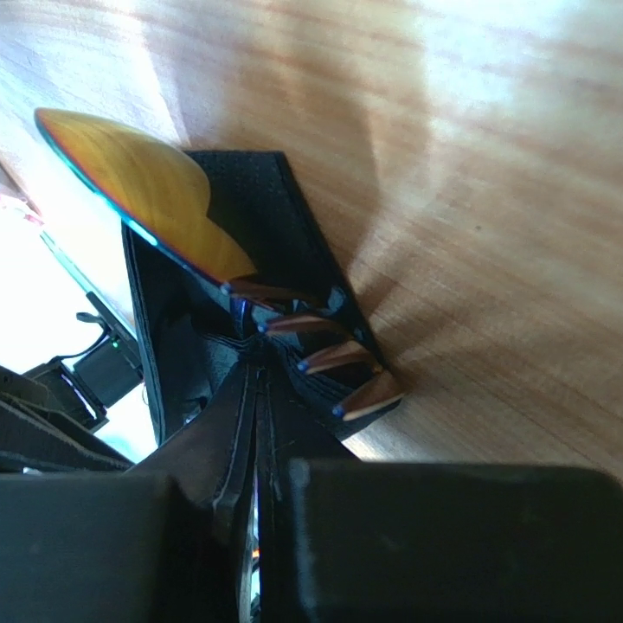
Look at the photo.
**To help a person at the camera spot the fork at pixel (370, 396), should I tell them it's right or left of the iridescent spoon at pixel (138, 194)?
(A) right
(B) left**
(A)

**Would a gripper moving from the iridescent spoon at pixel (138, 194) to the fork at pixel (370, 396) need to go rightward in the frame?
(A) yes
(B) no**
(A)

